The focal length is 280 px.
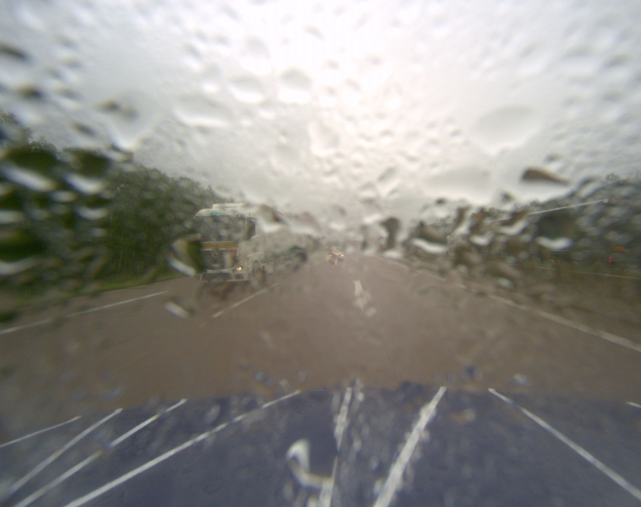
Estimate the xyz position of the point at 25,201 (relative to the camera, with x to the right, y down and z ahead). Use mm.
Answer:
(-25231, -4555, 26874)

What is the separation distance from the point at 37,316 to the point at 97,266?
2506 centimetres

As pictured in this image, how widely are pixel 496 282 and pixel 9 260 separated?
100 ft

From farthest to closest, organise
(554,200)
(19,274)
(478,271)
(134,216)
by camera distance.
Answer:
(554,200), (134,216), (19,274), (478,271)

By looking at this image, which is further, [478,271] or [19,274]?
[19,274]

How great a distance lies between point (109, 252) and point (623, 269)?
136 feet

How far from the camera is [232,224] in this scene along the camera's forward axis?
1421cm

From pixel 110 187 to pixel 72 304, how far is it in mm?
30309

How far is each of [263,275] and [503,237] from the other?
64.8 ft

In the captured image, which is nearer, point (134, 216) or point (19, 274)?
point (19, 274)

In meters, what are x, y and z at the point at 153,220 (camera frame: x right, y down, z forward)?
(-20.73, -4.12, 37.38)

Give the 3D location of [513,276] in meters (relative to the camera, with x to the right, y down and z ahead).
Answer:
(6.05, 0.73, 8.03)

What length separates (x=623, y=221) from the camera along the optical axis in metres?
11.4

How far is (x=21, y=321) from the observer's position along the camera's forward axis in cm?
818

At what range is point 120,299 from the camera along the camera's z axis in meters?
10.8

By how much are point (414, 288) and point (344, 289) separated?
2.68 metres

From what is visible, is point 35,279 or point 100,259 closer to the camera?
point 35,279

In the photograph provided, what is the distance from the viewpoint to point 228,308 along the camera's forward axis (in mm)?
8137

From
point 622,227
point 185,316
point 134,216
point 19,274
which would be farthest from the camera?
point 134,216

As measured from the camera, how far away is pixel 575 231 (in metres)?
14.3

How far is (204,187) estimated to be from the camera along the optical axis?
1969 inches

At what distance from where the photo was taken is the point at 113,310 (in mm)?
8814

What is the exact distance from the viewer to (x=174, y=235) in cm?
4189
